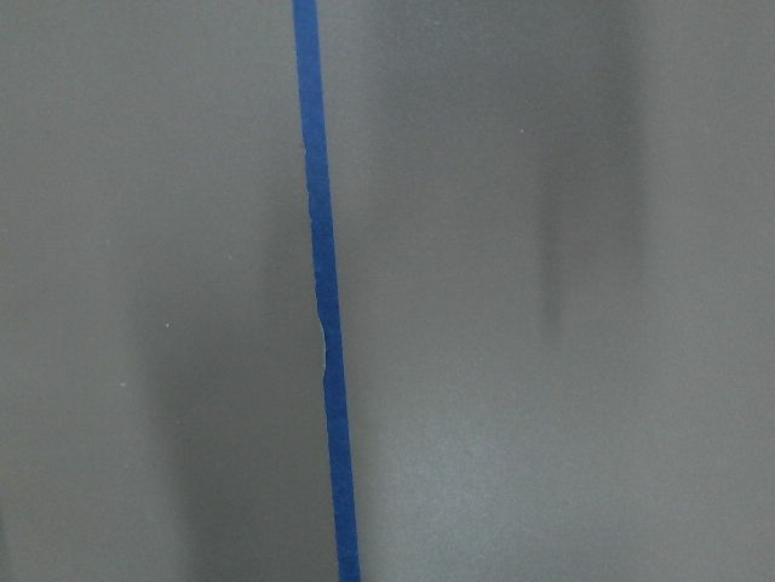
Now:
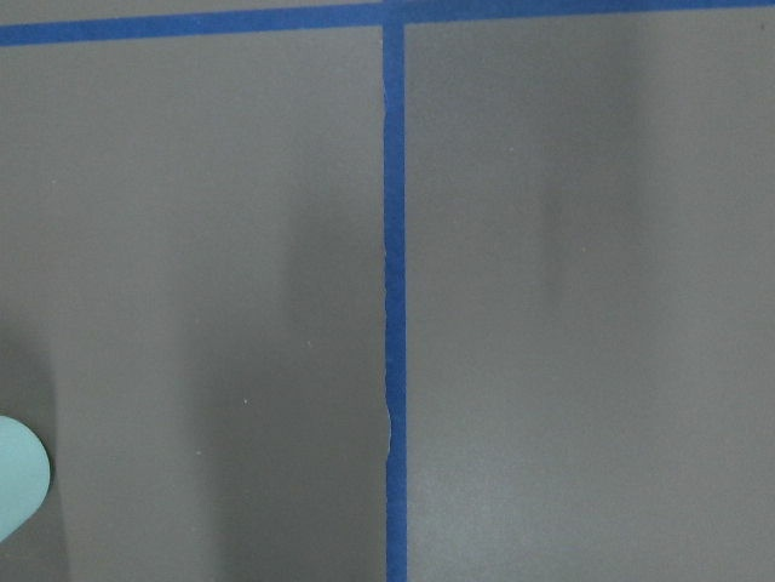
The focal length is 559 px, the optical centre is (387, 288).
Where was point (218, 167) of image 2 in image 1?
[115, 69]
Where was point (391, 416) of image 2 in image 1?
[327, 331]
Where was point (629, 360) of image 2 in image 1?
[578, 252]
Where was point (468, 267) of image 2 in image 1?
[397, 161]
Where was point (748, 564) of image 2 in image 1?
[716, 461]
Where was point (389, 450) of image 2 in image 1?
[327, 368]
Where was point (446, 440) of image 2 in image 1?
[387, 353]
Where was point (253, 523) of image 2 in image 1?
[190, 456]
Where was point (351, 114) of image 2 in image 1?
out of view
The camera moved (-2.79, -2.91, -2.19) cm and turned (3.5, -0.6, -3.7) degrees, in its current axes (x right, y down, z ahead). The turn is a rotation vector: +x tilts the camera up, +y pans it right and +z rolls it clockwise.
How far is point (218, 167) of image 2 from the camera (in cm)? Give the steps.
In image 1: (115, 69)
Lens distortion: small
Corrected for the turn = (115, 69) rotated by (-3.5, 0.6, 3.7) degrees = (141, 92)
Parallax in x = 141 - 218 = -77 px
Pixels from centre = 141 - 387 = -246 px
Depth = (focal length × move right - pixels from centre × move ahead) / parallax = (559 × (-2.79) - (-246) × (-2.19)) / (-77) = (-1559.61 - 538.74) / (-77) = -2098.35 / (-77) = 27.3 cm
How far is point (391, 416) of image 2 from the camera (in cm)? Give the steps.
In image 1: (327, 331)
Lens distortion: small
Corrected for the turn = (327, 331) rotated by (-3.5, 0.6, 3.7) degrees = (329, 362)
Parallax in x = 329 - 391 = -62 px
Pixels from centre = 329 - 387 = -58 px
Depth = (focal length × move right - pixels from centre × move ahead) / parallax = (559 × (-2.79) - (-58) × (-2.19)) / (-62) = (-1559.61 - 127.02) / (-62) = -1686.63 / (-62) = 27.2 cm
